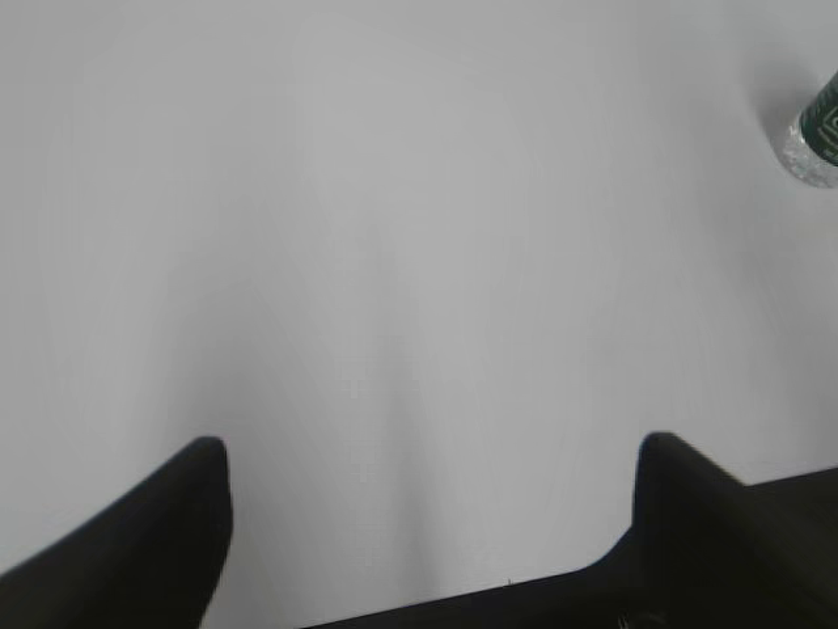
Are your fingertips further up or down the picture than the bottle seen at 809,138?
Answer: down
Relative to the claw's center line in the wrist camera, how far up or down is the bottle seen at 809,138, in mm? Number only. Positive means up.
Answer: 15
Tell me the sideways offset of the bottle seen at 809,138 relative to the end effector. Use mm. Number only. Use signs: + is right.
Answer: 264
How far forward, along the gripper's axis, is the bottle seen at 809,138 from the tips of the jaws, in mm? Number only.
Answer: 359
